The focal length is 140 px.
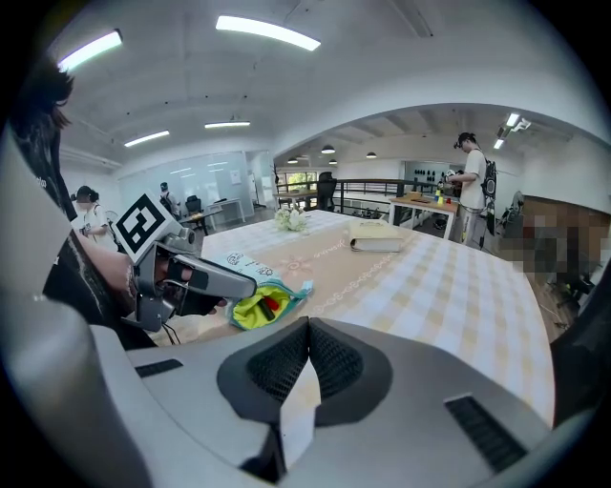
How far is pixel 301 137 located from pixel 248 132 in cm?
212.2

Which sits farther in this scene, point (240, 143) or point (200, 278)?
point (240, 143)

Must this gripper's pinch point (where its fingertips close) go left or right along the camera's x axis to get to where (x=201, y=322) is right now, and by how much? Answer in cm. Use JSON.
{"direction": "left", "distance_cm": 19.5}

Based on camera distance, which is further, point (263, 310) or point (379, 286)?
point (379, 286)

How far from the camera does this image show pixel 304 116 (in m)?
3.158

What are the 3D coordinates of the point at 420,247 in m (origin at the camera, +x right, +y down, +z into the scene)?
(0.392, 0.000, 0.429)

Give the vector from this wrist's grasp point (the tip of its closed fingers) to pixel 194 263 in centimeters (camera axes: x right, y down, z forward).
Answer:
(-12.4, -3.4, 3.4)

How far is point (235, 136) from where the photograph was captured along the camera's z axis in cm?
388.3

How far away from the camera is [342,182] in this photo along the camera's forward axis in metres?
3.062

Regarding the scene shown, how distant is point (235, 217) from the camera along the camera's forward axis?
4.752 metres

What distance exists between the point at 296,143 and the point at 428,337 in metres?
4.975

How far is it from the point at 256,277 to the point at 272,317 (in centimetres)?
7.1

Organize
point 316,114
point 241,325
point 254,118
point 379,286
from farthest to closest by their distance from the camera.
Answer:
1. point 254,118
2. point 316,114
3. point 379,286
4. point 241,325

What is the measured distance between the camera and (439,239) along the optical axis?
0.466 meters

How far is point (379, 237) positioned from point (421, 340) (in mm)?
304

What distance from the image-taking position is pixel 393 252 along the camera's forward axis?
0.414m

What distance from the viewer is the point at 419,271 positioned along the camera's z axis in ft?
1.037

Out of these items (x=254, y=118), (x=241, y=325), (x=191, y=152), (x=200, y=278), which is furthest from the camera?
(x=254, y=118)

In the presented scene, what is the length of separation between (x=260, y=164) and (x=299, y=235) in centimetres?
560.4

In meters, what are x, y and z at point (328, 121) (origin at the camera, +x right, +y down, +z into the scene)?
(0.483, -2.955, 2.725)

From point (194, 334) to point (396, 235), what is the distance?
0.556m

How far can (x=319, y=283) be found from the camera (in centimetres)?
31.5

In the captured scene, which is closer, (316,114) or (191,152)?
(316,114)

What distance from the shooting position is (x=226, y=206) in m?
4.439

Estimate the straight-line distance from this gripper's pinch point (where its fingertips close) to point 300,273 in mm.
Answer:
251

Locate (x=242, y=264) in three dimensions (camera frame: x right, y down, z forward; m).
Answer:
(-0.126, 0.033, 0.264)

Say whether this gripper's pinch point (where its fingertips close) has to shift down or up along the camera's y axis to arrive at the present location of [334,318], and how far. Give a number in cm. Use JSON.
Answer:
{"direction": "down", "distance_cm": 6.7}
